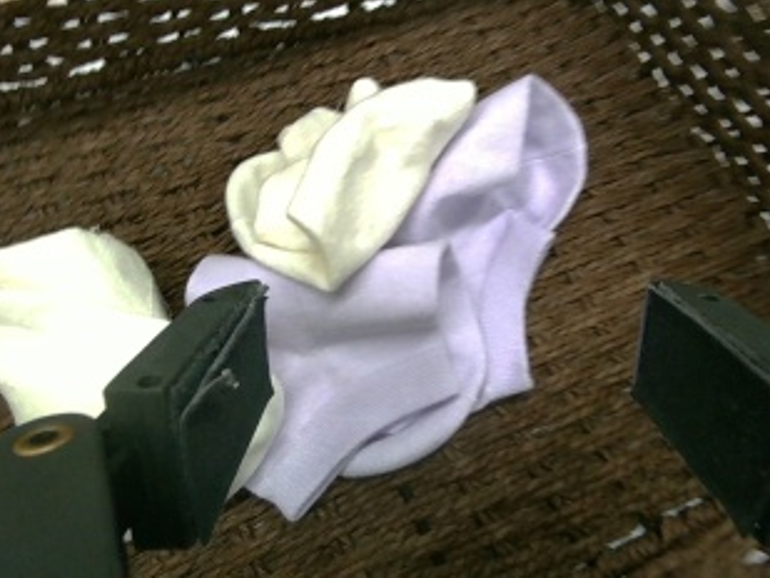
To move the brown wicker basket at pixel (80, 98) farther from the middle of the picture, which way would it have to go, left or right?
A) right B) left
B) left

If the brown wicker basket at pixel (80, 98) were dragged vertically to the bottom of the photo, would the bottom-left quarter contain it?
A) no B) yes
B) yes

